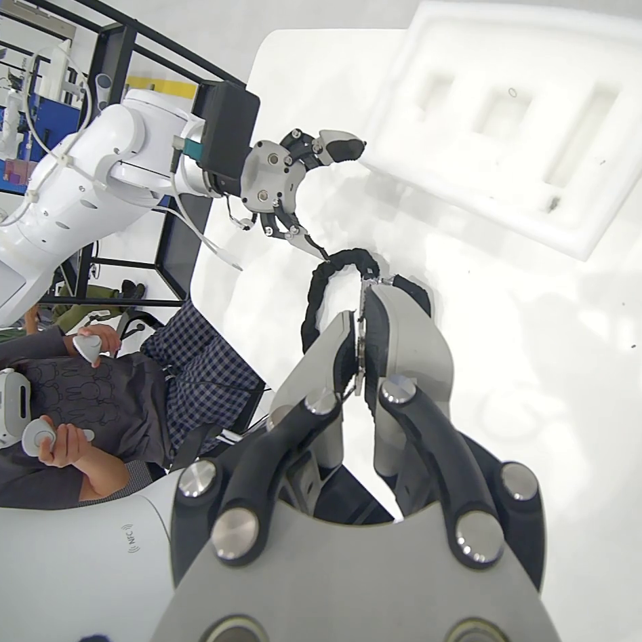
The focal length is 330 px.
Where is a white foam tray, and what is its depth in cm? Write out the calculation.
Location: (531, 118)
Opposite edges: (480, 215), (569, 10)
Apparent span = √((569 - 480)² + (215 - 10)²) = 223 px
Actual span ≈ 20.5 cm
Depth = focal length · actual span / apparent span = 330 · 20.5 / 223 = 30.3 cm
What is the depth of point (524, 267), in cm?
34.0
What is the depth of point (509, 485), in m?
0.067
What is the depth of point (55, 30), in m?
3.048
